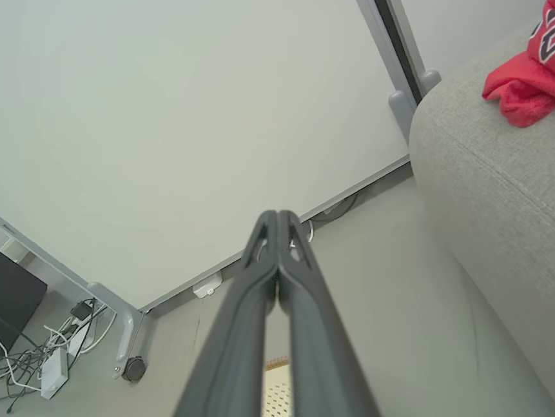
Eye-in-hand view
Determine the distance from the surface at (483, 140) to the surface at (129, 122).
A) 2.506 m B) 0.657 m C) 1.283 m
B)
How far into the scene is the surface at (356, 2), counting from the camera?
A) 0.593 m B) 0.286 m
A)
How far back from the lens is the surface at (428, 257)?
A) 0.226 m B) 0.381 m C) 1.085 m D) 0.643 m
D)
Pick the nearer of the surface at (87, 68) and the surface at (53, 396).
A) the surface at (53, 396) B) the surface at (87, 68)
B)
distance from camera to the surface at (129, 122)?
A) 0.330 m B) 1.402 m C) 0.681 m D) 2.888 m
C)
